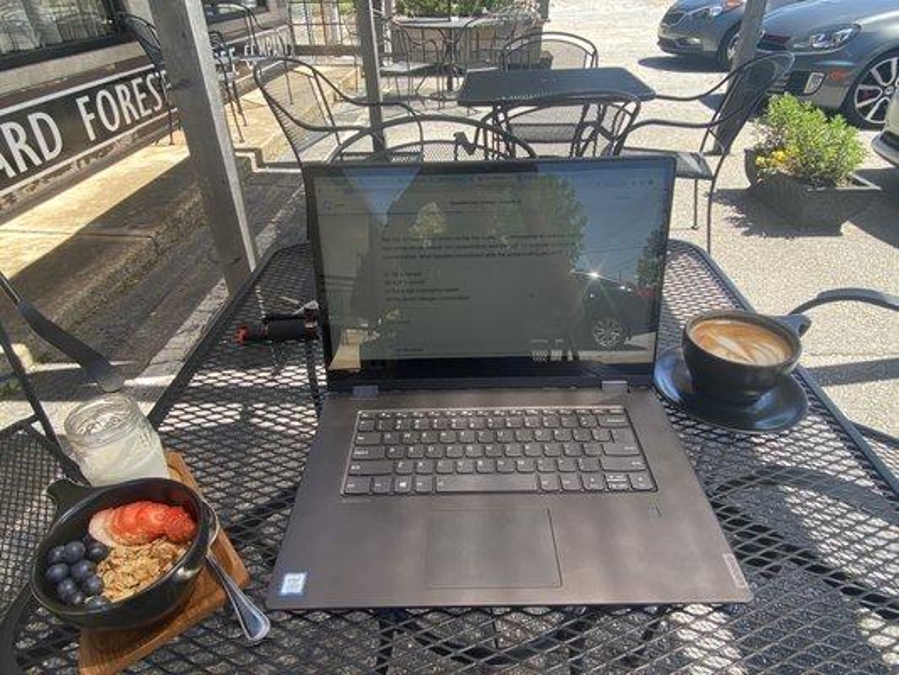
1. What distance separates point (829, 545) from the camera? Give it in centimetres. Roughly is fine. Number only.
66
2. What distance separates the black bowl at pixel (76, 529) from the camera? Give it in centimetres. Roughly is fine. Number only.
57
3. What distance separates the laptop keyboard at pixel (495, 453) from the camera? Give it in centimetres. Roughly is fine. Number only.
70
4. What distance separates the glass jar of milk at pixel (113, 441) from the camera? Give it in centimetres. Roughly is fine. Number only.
62
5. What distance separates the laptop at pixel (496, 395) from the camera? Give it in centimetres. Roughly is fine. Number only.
76
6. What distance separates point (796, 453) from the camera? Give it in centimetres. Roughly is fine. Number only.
73
